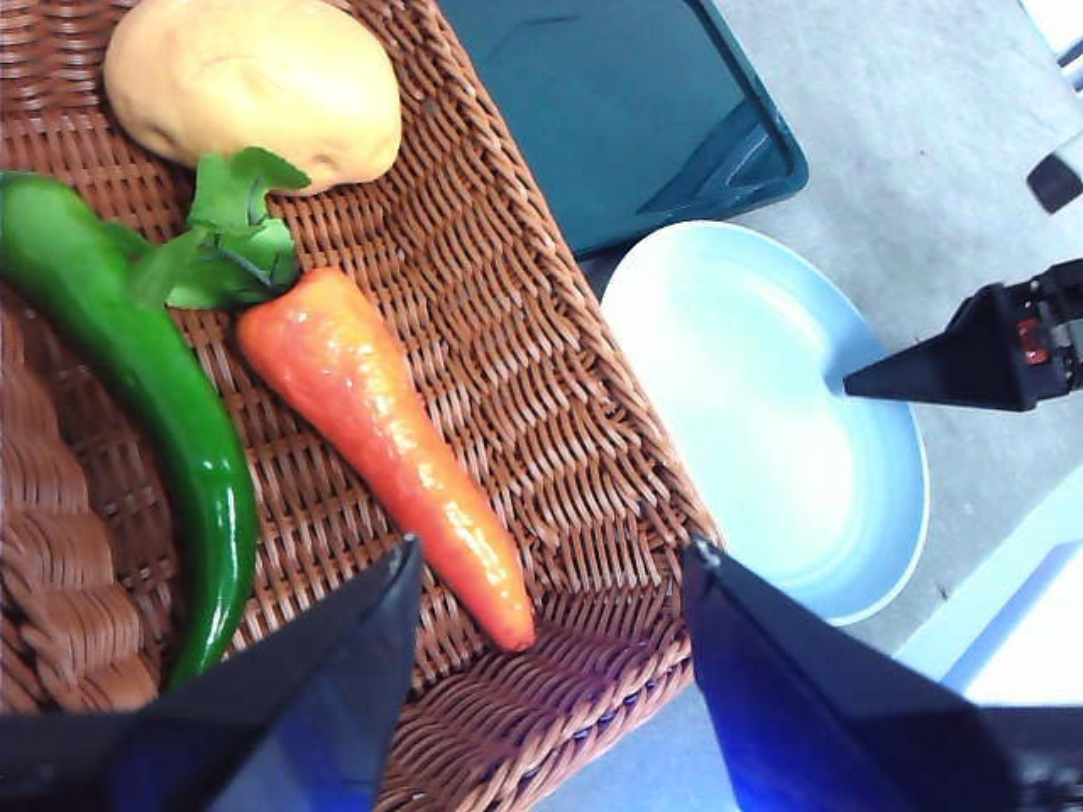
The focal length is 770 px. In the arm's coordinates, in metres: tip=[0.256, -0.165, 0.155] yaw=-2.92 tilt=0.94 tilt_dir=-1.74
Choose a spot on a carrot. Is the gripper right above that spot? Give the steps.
Carrot: at (381, 444)
Going straight down, the gripper lands at: (351, 681)
Error right in the image ≈ -0.008 m (as if seen from straight overhead; perspective puts the point's pixel right of the landing spot)
Error up in the image ≈ 0.065 m
Image right, in the arm's axes = (cos(yaw), sin(yaw)) = (cos(-2.92), sin(-2.92)) = (-0.976, -0.220)
Image up, in the arm's axes = (-sin(yaw), cos(yaw)) = (0.220, -0.976)
Move = error right * image right + error up * image up = -0.008 * (-0.976, -0.220) + 0.065 * (0.220, -0.976) = (0.022, -0.062) m
Goal = tip + move = (0.256, -0.165) + (0.022, -0.062) = (0.278, -0.227) m
Length of the move = sqrt(0.022^2 + (-0.062)^2) = 0.066 m
Lined up (within 0.02 m)? 0.066 >= 0.02, so no
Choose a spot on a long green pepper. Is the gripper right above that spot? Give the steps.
Long green pepper: at (144, 381)
Going straight down, the gripper lands at: (351, 681)
Error right in the image ≈ -0.076 m
Error up in the image ≈ 0.069 m
Image right, in the arm's axes = (cos(yaw), sin(yaw)) = (cos(-2.92), sin(-2.92)) = (-0.976, -0.220)
Image up, in the arm's axes = (-sin(yaw), cos(yaw)) = (0.220, -0.976)
Move = error right * image right + error up * image up = -0.076 * (-0.976, -0.220) + 0.069 * (0.220, -0.976) = (0.089, -0.051) m
Goal = tip + move = (0.256, -0.165) + (0.089, -0.051) = (0.345, -0.216) m
Length of the move = sqrt(0.089^2 + (-0.051)^2) = 0.103 m
Lined up (within 0.02 m)? 0.103 >= 0.02, so no
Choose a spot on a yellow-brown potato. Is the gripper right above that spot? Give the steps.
Yellow-brown potato: at (256, 87)
Going straight down, the gripper lands at: (351, 681)
Error right in the image ≈ -0.066 m
Error up in the image ≈ 0.159 m
Image right, in the arm's axes = (cos(yaw), sin(yaw)) = (cos(-2.92), sin(-2.92)) = (-0.976, -0.220)
Image up, in the arm's axes = (-sin(yaw), cos(yaw)) = (0.220, -0.976)
Move = error right * image right + error up * image up = -0.066 * (-0.976, -0.220) + 0.159 * (0.220, -0.976) = (0.099, -0.141) m
Goal = tip + move = (0.256, -0.165) + (0.099, -0.141) = (0.355, -0.306) m
Length of the move = sqrt(0.099^2 + (-0.141)^2) = 0.172 m
Lined up (within 0.02 m)? 0.172 >= 0.02, so no
